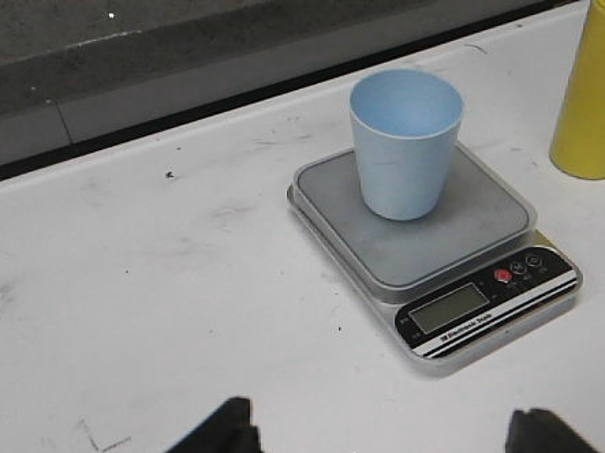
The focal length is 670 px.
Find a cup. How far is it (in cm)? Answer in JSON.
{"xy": [404, 109], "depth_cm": 46.6}
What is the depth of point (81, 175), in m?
0.553
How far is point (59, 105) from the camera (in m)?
0.535
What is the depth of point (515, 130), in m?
0.622
